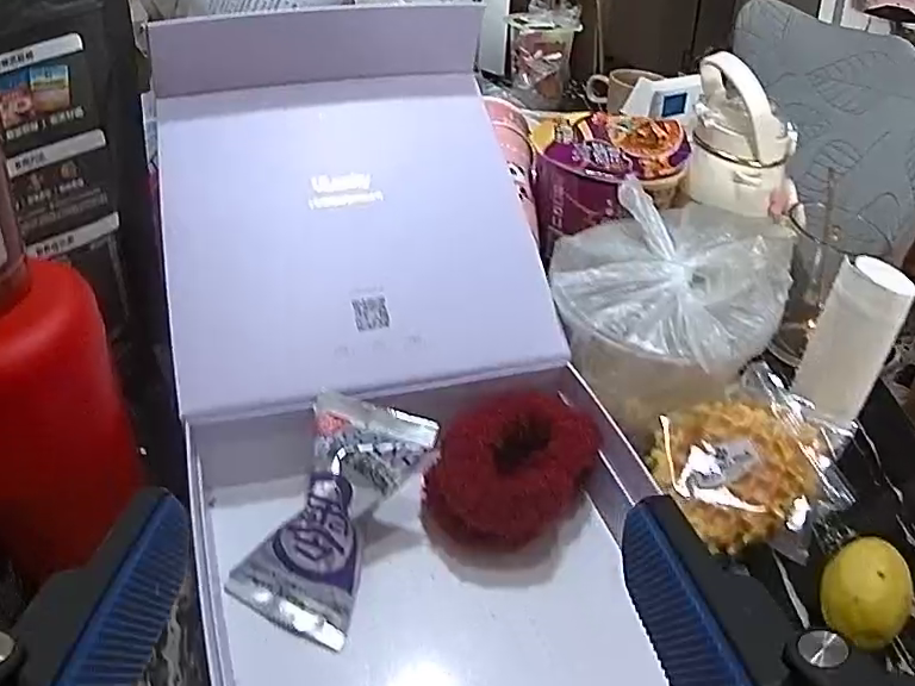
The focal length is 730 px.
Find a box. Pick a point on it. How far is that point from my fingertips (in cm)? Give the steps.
Where the fingertips would meet: pixel (394, 496), depth ≈ 13.1 cm
Box: pixel (343, 228), depth ≈ 43.1 cm
Ahead = object depth - fingertip depth = 43.1 - 13.1 = 30.0 cm
Right of the fingertips ≈ -3.0 cm
Down from the fingertips ≈ -8.1 cm
Total distance = √(ahead² + right² + down²) = √(30.0² + (-3.0)² + (-8.1)²) = 31.2 cm
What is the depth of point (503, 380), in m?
0.41
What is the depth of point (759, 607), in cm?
8.4
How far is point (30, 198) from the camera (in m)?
0.35
